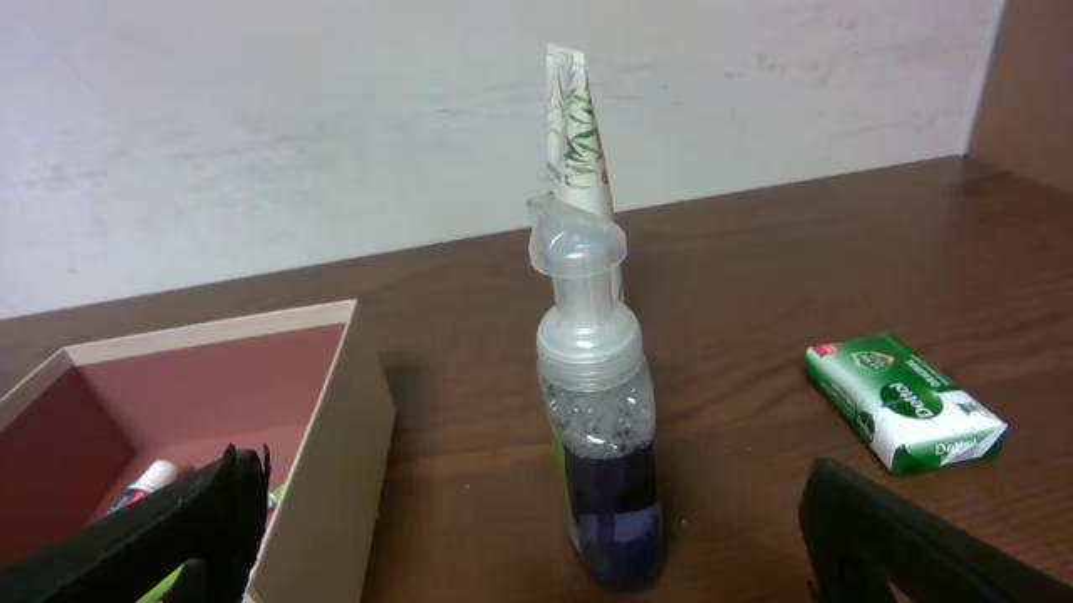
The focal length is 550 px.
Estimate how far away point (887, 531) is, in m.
0.07
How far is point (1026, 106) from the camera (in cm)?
54.2
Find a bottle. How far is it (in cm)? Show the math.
Position in the image: (590, 354)
Edges: (545, 400), (649, 381)
Size in pixels = sqrt((649 - 545)^2 + (400 - 381)^2) = 106 px
Real size ≈ 4.0 cm
Depth = focal length * real size / size in pixels = 550 * 4.0 / 106 = 20.8 cm
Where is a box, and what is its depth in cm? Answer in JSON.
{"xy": [259, 379], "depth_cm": 35.1}
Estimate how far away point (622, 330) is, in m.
0.20
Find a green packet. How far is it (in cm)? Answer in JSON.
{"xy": [926, 426], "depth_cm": 27.2}
